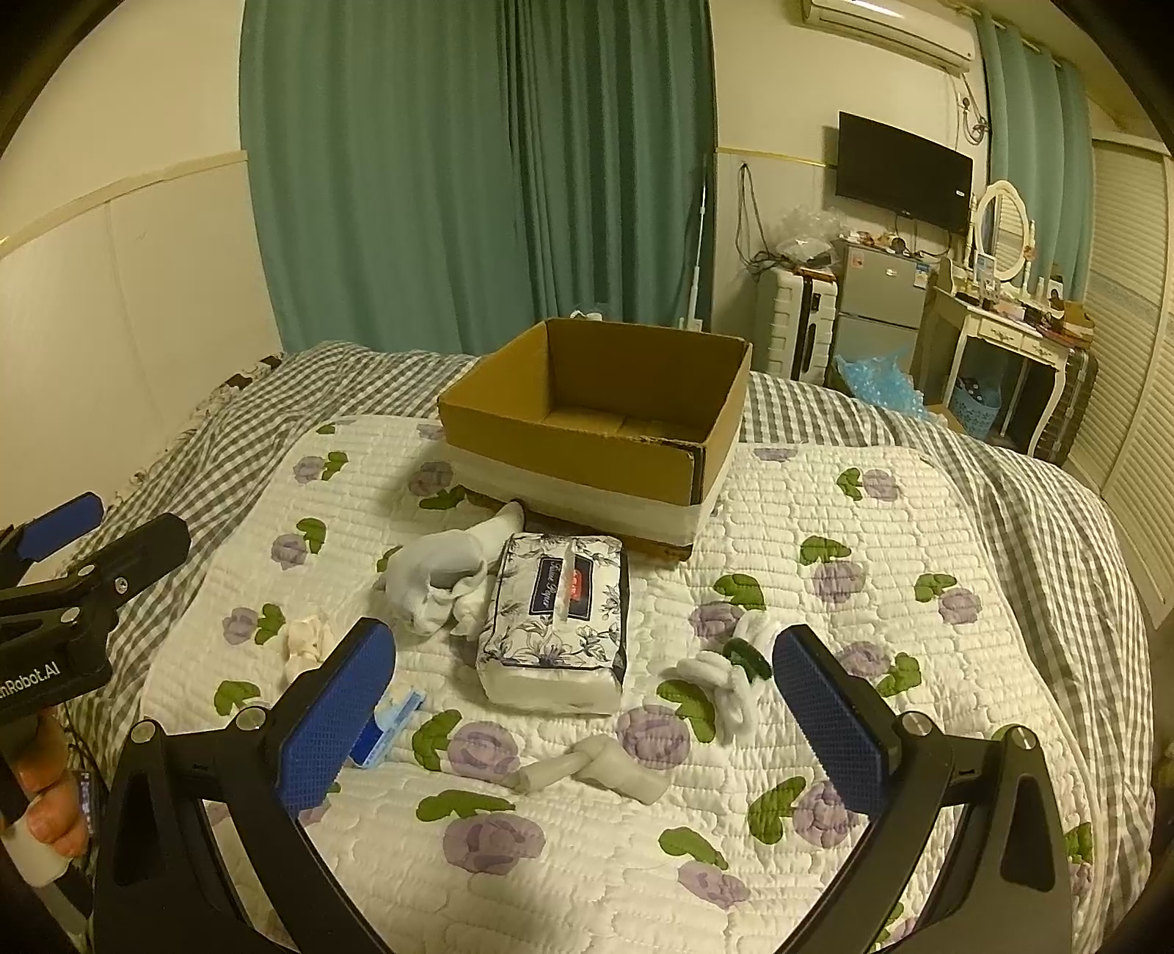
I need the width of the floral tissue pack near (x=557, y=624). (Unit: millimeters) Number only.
86

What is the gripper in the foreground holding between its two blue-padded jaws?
Nothing

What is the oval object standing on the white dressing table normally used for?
Viewing one's reflection

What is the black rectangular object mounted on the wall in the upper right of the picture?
It is a flat-screen television.

